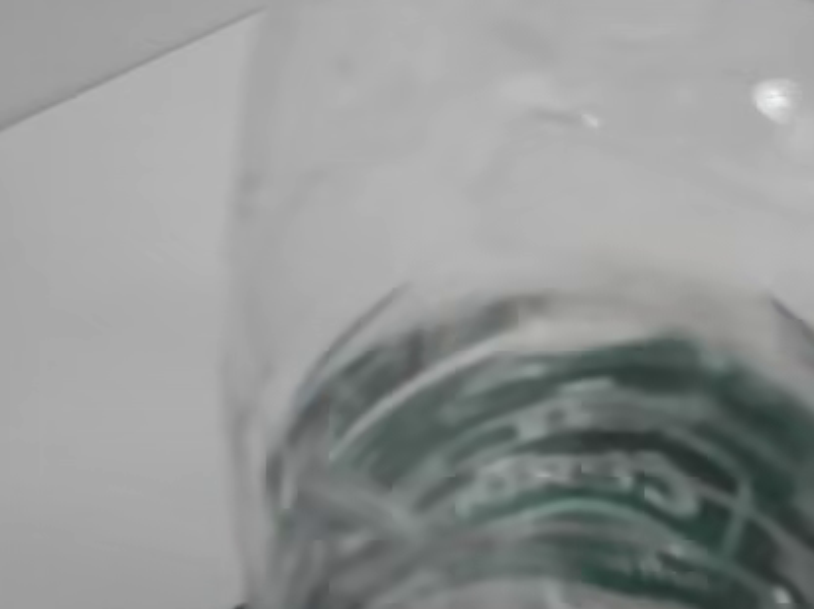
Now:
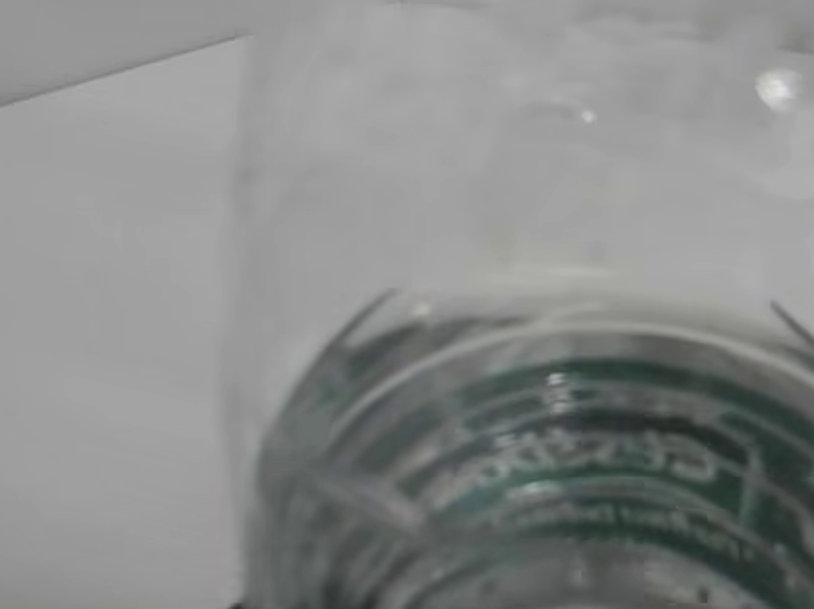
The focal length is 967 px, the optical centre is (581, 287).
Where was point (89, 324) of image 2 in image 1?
[133, 354]
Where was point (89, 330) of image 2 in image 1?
[134, 360]
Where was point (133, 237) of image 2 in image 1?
[157, 264]
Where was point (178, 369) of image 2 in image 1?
[222, 388]
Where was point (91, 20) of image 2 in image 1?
[77, 47]
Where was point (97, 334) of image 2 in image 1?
[142, 363]
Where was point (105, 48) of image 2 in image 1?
[94, 72]
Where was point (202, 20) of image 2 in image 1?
[181, 31]
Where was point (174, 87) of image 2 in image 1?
[167, 105]
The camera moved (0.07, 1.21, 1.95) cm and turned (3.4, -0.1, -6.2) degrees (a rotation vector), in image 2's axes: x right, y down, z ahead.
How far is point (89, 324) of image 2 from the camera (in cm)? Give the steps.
In image 1: (133, 354)
Lens distortion: small
Without the rotation = (133, 354) rotated by (-3.4, 0.1, 6.2) degrees = (125, 363)
Disparity in y = 363 - 324 = 39 px
Pixels from centre = 363 - 287 = 76 px
Depth = (focal length × move down - pixels from centre × move ahead) / disparity = (967 × 1.21 - 76 × 1.95) / 39 = (1170.07 - 148.2) / 39 = 1021.87 / 39 = 26.2 cm
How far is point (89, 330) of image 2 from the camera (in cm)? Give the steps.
In image 1: (134, 360)
Lens distortion: small
Without the rotation = (134, 360) rotated by (-3.4, 0.1, 6.2) degrees = (126, 369)
Disparity in y = 369 - 330 = 39 px
Pixels from centre = 369 - 287 = 82 px
Depth = (focal length × move down - pixels from centre × move ahead) / disparity = (967 × 1.21 - 82 × 1.95) / 39 = (1170.07 - 159.9) / 39 = 1010.17 / 39 = 25.9 cm
